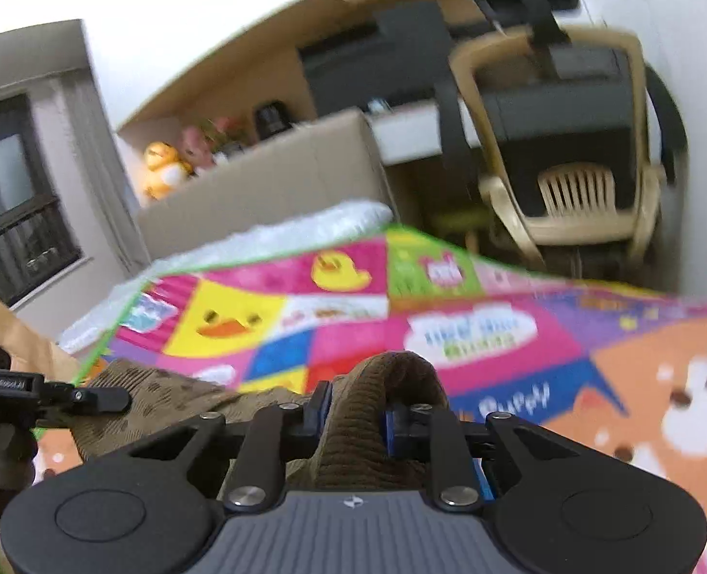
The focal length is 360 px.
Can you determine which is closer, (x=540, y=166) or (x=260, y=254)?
(x=540, y=166)

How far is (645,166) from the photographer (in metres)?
0.602

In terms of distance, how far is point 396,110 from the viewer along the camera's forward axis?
118.6 cm

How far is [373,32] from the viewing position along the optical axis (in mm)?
1299

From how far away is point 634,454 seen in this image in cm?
16.9

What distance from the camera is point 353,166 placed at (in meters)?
1.201

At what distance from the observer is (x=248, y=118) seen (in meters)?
1.719

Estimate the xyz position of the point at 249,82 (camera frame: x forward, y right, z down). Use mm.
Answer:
(1669, -563, -1122)

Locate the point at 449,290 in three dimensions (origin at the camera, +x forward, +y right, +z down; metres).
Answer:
(0.688, 0.188, 0.006)

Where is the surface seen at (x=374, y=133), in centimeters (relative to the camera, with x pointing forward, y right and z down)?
(118.4, 7.4, -54.1)

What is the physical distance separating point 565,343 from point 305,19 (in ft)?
5.193

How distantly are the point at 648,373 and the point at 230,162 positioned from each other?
1522mm

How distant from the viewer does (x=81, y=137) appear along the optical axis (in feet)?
6.197

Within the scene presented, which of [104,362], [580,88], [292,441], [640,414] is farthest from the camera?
[580,88]

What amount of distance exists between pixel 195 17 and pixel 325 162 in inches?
38.79

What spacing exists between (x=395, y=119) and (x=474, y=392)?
108.1cm

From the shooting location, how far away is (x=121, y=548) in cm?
3.4

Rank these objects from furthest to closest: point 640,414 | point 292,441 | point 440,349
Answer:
point 440,349
point 640,414
point 292,441

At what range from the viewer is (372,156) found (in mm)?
1192

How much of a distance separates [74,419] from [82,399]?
0.95 inches

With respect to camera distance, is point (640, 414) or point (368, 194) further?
point (368, 194)

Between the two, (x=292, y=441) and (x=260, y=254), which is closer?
(x=292, y=441)

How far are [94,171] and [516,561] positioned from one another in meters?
2.870
